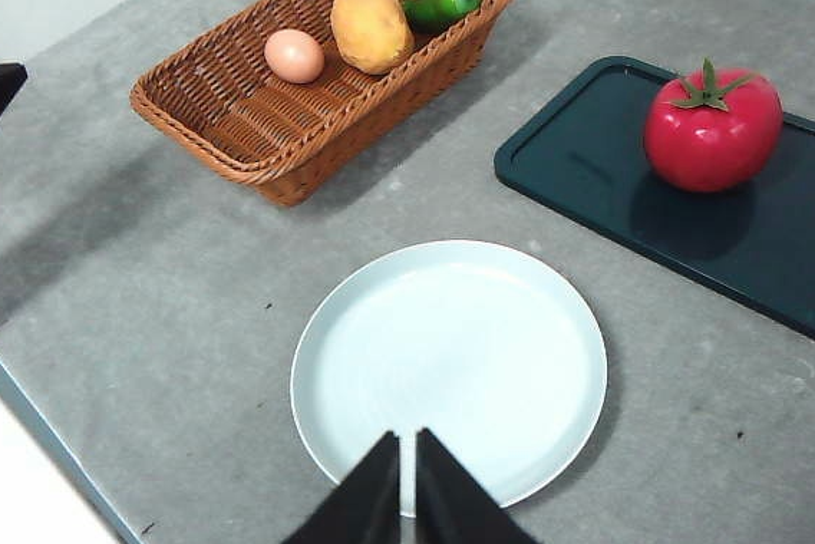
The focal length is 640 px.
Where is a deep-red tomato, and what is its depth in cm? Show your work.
Position in the image: (712, 128)
Endpoints: (655, 99), (769, 156)
Size in the image = sqrt((769 - 655)**2 + (156 - 99)**2) = 127 px
Real size ~ 7.7 cm
Distance from the camera = focal length * real size / size in the image = 640 * 7.7 / 127 = 38.8 cm
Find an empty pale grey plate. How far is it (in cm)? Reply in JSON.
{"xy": [366, 326], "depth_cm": 42.2}
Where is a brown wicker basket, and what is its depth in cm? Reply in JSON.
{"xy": [208, 104], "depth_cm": 57.2}
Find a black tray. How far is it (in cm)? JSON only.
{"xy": [609, 154], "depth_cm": 47.5}
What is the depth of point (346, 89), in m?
0.574
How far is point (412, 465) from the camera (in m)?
0.362
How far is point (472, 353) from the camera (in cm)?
39.8
